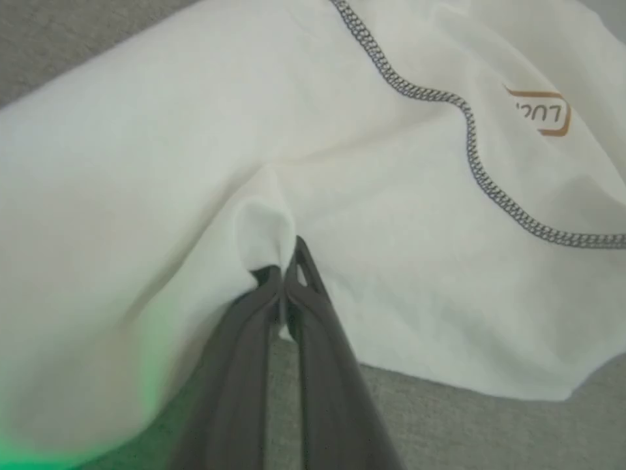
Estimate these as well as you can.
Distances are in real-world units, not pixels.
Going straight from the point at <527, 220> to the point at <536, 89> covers 0.076 metres.
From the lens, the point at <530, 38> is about 0.197 metres away.
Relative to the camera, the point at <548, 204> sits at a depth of 0.177 metres.
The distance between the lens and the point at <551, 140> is 0.187 metres.
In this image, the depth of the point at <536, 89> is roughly 0.186 metres.
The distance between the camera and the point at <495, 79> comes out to 0.176 metres.
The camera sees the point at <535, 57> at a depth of 0.197 metres.
